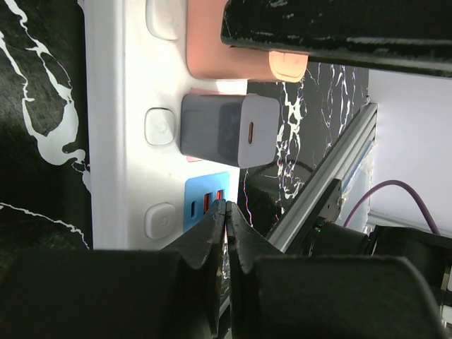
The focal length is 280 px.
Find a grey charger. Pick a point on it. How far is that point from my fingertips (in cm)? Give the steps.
Where the fingertips would meet: at (223, 207), depth ≈ 14.9 cm
Grey charger: at (219, 131), depth ≈ 10.8 cm
Ahead = object depth − fingertip depth = 10.8 − 14.9 = -4.1 cm
Right of the fingertips ≈ -0.1 cm
Down from the fingertips ≈ -3.5 cm
Total distance = √(ahead² + right² + down²) = √((-4.1)² + (-0.1)² + (-3.5)²) = 5.4 cm
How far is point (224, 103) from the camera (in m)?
0.10
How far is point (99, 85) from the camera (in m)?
0.10
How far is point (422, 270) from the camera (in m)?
0.26
